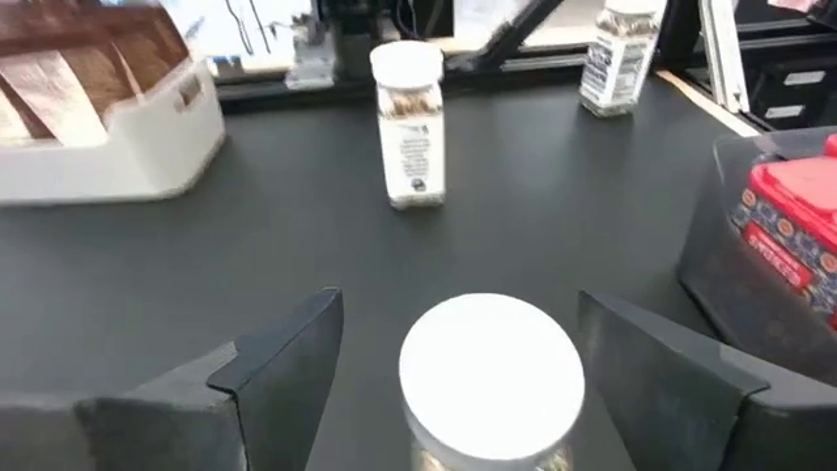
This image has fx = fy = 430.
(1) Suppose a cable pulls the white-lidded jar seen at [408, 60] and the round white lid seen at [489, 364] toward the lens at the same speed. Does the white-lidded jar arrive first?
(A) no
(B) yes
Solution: A
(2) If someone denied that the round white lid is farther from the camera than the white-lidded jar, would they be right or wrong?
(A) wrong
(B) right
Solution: B
